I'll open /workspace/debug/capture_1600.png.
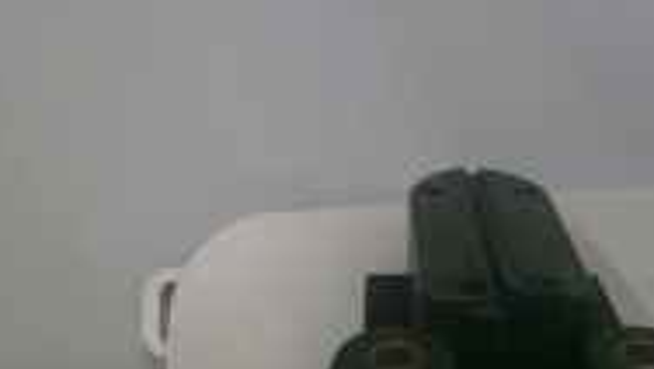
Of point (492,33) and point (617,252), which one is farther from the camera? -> Point (492,33).
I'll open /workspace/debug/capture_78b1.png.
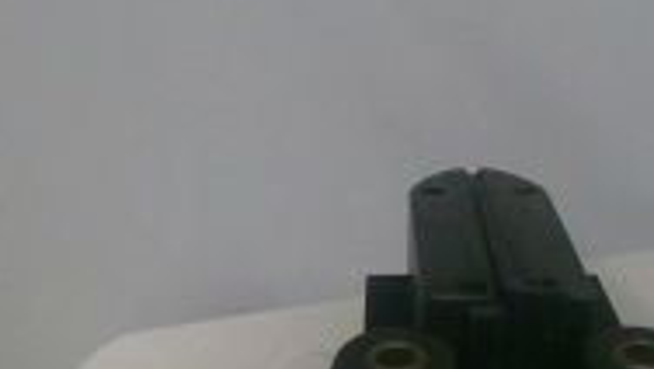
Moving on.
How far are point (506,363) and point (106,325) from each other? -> 12.5 cm.
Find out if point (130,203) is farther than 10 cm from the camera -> Yep.
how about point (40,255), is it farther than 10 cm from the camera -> Yep.
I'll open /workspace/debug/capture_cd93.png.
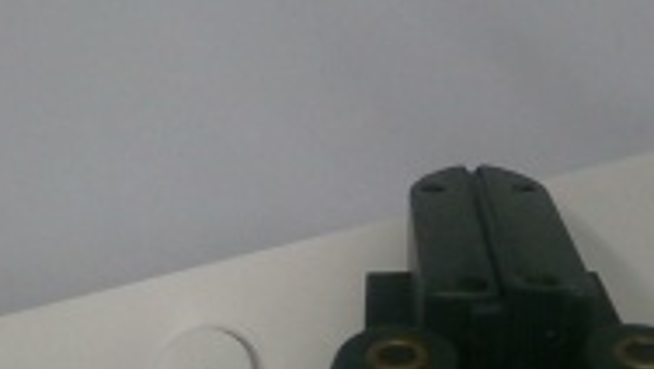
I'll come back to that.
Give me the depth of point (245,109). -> 15.9 cm.
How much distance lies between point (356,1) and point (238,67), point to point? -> 3.0 cm.
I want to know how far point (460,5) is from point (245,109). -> 5.2 cm.
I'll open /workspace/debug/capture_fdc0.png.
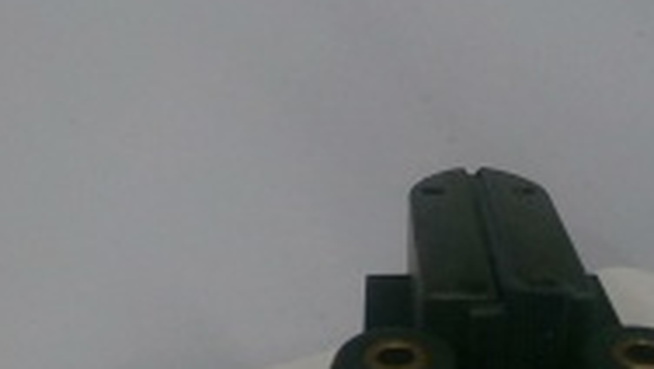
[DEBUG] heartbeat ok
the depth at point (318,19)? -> 22.8 cm.
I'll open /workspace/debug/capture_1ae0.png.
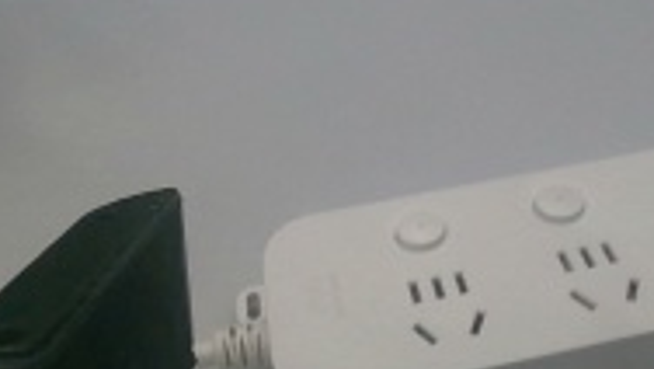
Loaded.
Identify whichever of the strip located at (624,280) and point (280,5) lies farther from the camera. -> Point (280,5).
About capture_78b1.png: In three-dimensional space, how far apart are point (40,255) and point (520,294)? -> 14.3 cm.
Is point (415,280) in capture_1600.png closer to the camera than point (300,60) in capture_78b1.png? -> Yep.
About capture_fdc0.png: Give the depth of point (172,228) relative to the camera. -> 19.9 cm.
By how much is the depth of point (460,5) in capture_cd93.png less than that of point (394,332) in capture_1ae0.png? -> 2.7 cm.
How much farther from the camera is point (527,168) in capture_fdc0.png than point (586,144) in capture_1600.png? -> 5.2 cm.
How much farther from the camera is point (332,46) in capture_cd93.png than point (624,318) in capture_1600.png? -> 5.3 cm.
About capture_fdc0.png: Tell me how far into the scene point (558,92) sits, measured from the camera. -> 21.2 cm.
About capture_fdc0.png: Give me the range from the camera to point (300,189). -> 20.2 cm.
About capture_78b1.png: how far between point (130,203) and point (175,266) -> 2.1 cm.
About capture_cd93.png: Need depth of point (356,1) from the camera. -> 16.6 cm.
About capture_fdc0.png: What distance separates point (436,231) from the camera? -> 8.6 cm.
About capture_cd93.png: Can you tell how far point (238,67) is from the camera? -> 16.2 cm.
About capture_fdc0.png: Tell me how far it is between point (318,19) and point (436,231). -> 15.3 cm.
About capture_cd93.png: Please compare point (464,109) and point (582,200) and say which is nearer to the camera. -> Point (582,200).
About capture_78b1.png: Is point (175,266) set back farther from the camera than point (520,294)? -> Yep.
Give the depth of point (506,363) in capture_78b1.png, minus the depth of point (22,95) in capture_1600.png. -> -9.1 cm.
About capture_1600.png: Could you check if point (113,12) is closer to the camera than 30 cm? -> Yep.
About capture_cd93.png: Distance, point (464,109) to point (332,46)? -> 3.1 cm.
